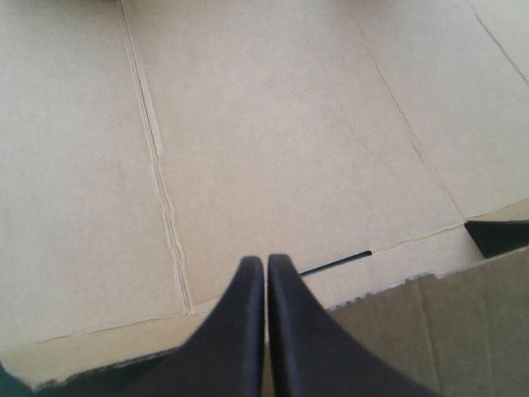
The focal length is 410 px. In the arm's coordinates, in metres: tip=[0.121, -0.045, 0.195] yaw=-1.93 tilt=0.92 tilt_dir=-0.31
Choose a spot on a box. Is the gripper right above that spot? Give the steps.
Box: pixel (273, 125)
Spot straight below the gripper: (282, 357)
Error right in the picture ≈ 0.001 m
Error up in the picture ≈ 0.168 m
Picture right, in the arm's axes = (cos(yaw), sin(yaw)) = (cos(-1.93), sin(-1.93)) = (-0.352, -0.936)
Picture up, in the arm's axes = (-sin(yaw), cos(yaw)) = (0.936, -0.352)
Move = error right × picture right + error up × picture up = 0.001 × (-0.352, -0.936) + 0.168 × (0.936, -0.352) = (0.157, -0.060) m
Target = tip + move = (0.121, -0.045) + (0.157, -0.060) = (0.278, -0.105) m
Distance to move = √(0.157² + (-0.060)²) = 0.168 m
Lined up (within 0.02 m)? 0.168 ≥ 0.02, so no
